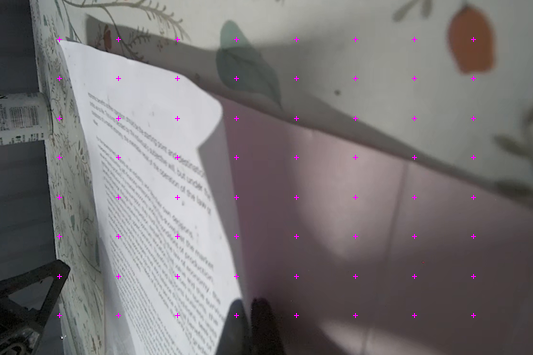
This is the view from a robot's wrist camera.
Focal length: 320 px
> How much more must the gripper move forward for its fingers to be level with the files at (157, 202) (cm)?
6.2
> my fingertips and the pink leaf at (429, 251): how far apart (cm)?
5.8
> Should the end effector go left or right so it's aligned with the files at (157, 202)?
left
